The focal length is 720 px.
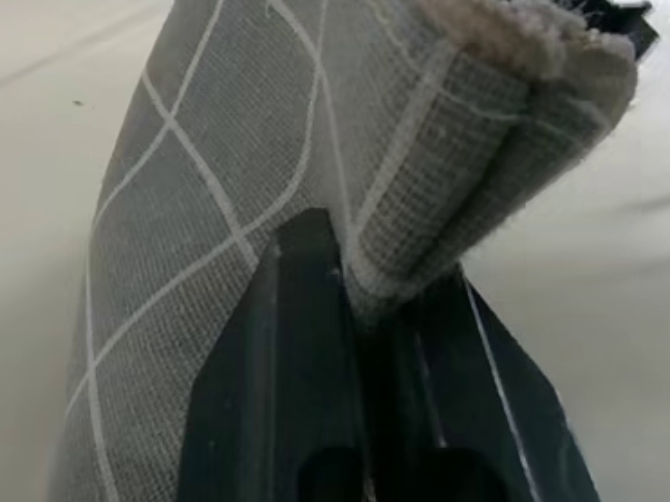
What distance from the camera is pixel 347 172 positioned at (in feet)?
0.238

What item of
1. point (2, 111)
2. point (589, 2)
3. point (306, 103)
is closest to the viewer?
point (306, 103)

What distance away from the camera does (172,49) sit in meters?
0.150

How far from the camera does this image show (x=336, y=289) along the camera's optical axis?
67 mm

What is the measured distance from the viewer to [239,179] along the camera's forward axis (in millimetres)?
112

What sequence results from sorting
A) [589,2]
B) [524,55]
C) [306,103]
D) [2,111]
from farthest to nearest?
1. [2,111]
2. [589,2]
3. [306,103]
4. [524,55]

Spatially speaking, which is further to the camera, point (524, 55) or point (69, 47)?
point (69, 47)

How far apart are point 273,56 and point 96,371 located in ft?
0.195

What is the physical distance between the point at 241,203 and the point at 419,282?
48mm

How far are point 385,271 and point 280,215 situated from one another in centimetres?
3.6

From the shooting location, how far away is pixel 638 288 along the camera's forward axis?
0.769 feet

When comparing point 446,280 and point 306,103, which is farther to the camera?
point 306,103

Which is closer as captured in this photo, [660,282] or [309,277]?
[309,277]

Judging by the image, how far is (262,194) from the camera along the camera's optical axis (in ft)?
0.346

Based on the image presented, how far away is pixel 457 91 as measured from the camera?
0.059 meters

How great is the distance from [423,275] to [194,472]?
2.7 centimetres

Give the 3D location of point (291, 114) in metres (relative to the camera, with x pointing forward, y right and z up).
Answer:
(0.104, -0.007, 0.020)

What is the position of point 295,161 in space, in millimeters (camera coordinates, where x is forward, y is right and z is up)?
(100, -6, 13)

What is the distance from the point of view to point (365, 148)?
68 millimetres

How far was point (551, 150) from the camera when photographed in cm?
6.2

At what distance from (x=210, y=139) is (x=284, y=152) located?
2.6 centimetres

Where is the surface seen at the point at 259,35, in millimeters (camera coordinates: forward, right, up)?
(118, -13, 37)

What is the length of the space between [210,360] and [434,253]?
0.88 inches
